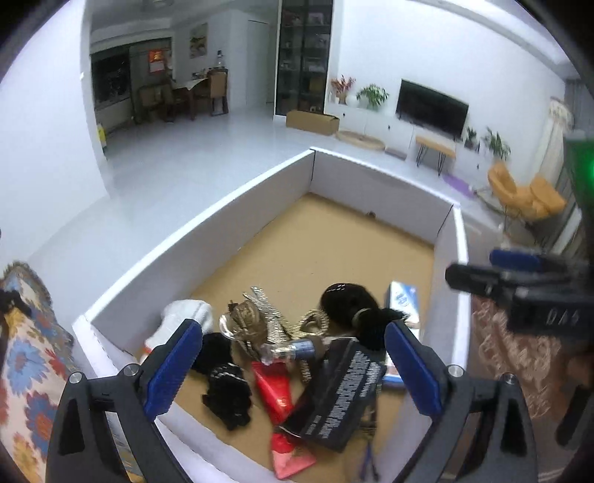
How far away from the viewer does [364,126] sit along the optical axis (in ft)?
7.954

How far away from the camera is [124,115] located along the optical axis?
9.043 feet

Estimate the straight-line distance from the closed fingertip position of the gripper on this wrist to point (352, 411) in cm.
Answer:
12.1

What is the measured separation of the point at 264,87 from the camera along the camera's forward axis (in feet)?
10.985

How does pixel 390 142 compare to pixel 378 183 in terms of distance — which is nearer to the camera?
pixel 378 183

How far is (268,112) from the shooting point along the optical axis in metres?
3.317

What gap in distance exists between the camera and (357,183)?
412 mm

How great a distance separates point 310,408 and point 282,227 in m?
0.291

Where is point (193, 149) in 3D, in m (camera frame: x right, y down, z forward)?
(-1.081, -1.188, 2.162)

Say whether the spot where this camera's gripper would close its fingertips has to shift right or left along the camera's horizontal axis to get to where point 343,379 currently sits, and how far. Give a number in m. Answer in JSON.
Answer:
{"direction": "right", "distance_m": 0.048}

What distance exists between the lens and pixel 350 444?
168mm

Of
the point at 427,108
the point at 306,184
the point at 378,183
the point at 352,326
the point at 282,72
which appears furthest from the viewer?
the point at 282,72

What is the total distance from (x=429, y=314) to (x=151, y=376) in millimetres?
321

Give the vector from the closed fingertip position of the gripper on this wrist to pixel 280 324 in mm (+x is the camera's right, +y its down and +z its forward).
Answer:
(-11, 37, 104)

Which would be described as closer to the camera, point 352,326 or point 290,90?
point 352,326

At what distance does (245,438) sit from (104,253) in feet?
4.804

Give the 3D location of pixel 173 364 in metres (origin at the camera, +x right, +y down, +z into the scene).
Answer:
(-0.043, 0.039, 0.069)

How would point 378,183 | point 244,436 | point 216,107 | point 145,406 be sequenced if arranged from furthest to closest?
point 216,107 → point 378,183 → point 244,436 → point 145,406

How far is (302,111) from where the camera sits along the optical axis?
8.354 feet

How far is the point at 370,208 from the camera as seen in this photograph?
1.394ft

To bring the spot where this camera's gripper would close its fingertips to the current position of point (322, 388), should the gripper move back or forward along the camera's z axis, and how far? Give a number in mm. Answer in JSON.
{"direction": "forward", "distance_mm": 49}

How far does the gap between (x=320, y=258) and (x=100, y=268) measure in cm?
134.7

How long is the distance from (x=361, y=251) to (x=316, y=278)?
99 mm

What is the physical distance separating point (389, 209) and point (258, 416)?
0.398 metres

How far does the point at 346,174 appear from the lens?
411mm

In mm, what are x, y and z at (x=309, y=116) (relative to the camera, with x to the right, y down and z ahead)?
(224, -1738, 2448)

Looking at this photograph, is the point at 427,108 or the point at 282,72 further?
the point at 282,72
